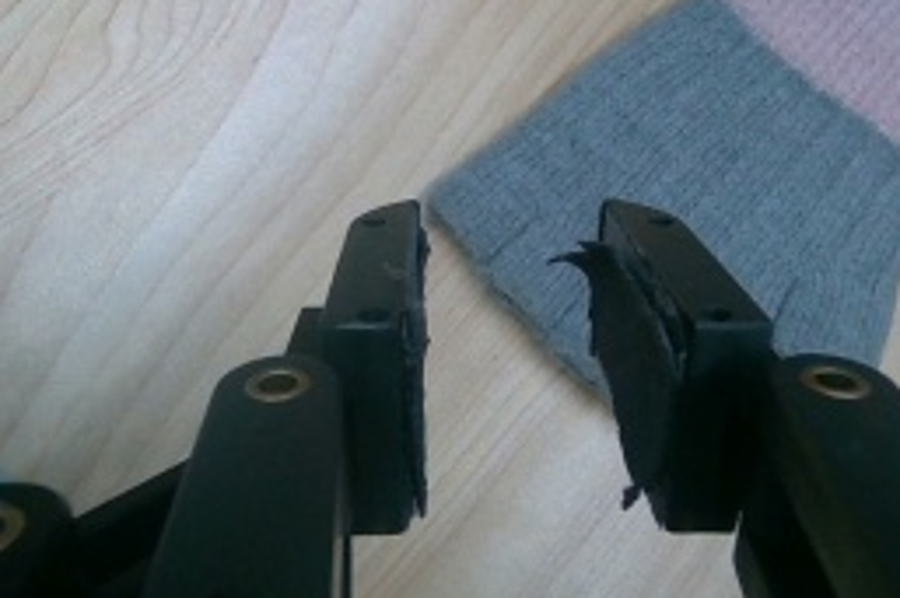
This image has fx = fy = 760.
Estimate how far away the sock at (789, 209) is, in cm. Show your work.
True size ≈ 10.2 cm
Opposite edges: (645, 27), (884, 329)
Size in the image = √((884 − 645)² + (329 − 27)²) = 385 px
Distance = focal length × true size ÷ size in the image = 760 × 10.2 ÷ 385 = 20.1 cm
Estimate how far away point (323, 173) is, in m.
0.192
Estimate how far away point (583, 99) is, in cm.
19.9
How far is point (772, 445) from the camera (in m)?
0.074
